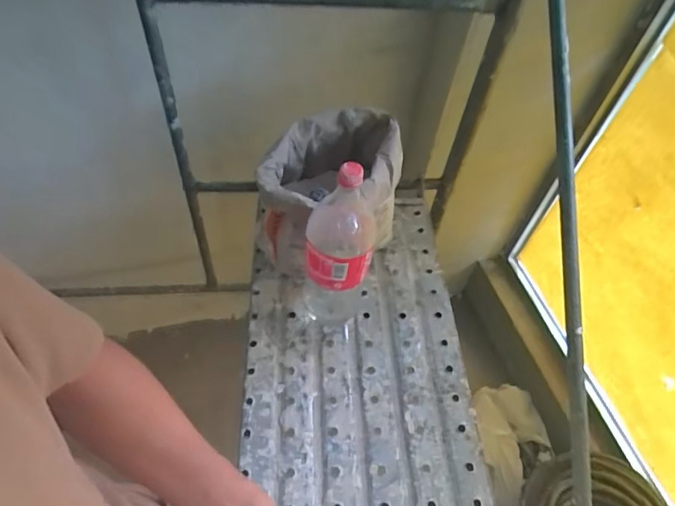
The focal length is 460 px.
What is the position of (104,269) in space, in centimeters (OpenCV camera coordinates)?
(-64.2, 4.4, 127.8)

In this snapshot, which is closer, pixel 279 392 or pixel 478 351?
pixel 279 392

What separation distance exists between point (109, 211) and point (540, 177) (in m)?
1.16

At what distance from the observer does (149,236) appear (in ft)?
3.92

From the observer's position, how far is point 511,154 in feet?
4.38

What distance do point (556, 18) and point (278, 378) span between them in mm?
642

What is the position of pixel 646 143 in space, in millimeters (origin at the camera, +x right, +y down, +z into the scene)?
(654, -232, 983)

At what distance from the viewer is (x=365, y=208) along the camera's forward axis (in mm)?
645

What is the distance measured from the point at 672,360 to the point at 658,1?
0.77 m

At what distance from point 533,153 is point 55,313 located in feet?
4.21

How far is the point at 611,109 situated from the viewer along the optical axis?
107.7 cm

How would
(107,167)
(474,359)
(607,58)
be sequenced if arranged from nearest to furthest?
(607,58), (107,167), (474,359)

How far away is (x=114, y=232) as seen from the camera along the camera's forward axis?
1204 millimetres

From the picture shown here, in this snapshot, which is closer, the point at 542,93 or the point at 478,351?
the point at 542,93

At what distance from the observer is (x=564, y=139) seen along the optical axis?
0.56m

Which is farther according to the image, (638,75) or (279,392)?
(638,75)

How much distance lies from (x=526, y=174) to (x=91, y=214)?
1226mm

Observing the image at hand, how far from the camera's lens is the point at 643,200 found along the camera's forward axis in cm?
106.8

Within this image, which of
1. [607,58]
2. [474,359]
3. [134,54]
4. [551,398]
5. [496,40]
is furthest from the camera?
[474,359]

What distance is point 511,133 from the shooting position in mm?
1240

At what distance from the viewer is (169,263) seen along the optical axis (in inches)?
49.50

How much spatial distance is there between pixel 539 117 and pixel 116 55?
97.4 cm

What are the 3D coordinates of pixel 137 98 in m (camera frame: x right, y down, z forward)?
(-0.395, -0.304, 0.914)
